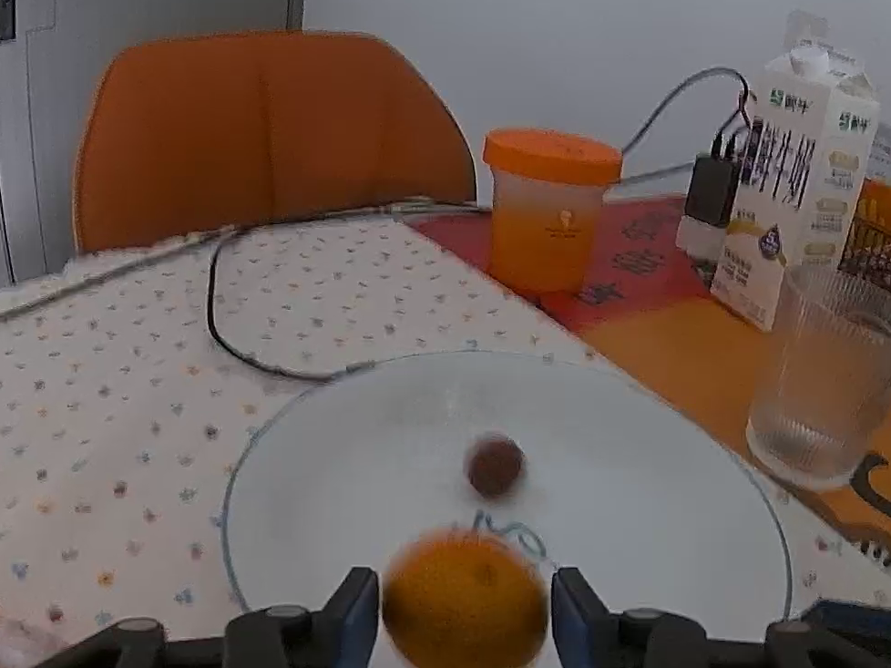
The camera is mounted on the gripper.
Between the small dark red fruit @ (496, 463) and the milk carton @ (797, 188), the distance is 32.2cm.
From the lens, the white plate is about 30.2cm away.
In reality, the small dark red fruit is 2.4cm wide.
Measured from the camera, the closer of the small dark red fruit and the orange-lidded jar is the small dark red fruit.
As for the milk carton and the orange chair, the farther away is the orange chair.
